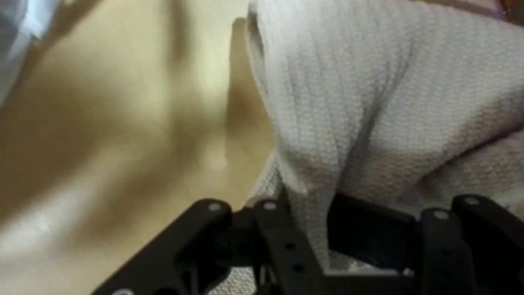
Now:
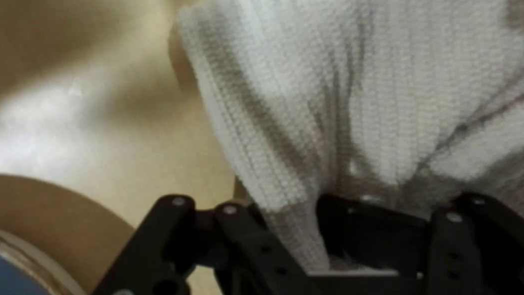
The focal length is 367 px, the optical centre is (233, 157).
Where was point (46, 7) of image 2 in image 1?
[10, 167]
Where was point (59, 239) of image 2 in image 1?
out of view
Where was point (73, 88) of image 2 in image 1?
[42, 227]
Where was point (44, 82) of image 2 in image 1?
[17, 226]
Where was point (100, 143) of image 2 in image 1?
[71, 268]
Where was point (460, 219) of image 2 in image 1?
on the gripper
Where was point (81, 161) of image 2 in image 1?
[58, 286]
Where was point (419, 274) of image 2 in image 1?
on the gripper
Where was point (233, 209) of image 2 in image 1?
on the gripper
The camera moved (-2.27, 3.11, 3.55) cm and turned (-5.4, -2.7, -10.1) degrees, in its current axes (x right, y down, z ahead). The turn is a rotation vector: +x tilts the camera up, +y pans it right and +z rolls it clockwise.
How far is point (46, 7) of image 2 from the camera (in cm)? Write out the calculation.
Match in image 1: (10, 167)
Lens distortion: small
Without the rotation = (10, 167) rotated by (5.4, 2.7, 10.1) degrees = (36, 96)
Shift in y = 96 - 7 = 89 px
Pixels from centre = 96 - 157 = -61 px
Depth = (focal length * move down - pixels from centre * move ahead) / shift = (367 * 3.11 - (-61) * 3.55) / 89 = (1141.37 - (-216.55)) / 89 = 1357.92 / 89 = 15.3 cm
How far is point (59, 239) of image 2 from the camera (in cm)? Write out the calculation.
Match in image 1: out of view, so can't triangulate
Depth ≈ 17.7 cm
